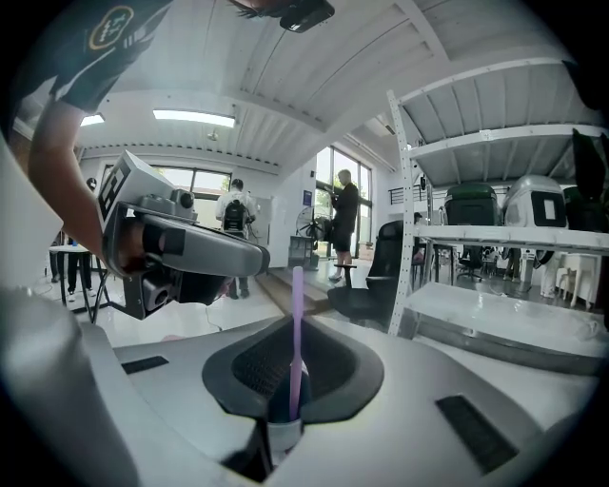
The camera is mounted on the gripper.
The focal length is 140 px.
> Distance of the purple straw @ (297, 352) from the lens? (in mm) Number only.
98
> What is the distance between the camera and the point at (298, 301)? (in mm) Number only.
109
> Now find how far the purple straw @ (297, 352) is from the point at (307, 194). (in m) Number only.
3.937
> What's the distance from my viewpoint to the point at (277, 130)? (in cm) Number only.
227.0
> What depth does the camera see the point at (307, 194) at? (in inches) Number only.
148.9
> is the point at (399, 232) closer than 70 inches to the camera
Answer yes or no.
yes
